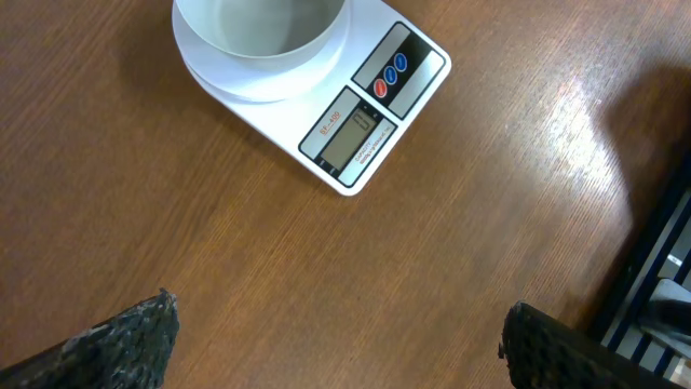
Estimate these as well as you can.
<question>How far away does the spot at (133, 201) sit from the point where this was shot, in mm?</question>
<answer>300</answer>
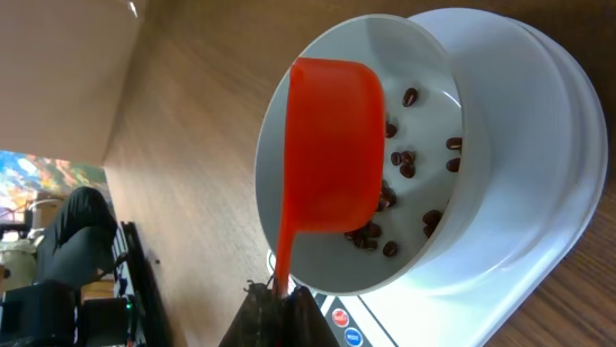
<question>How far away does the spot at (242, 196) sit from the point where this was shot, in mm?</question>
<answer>375</answer>
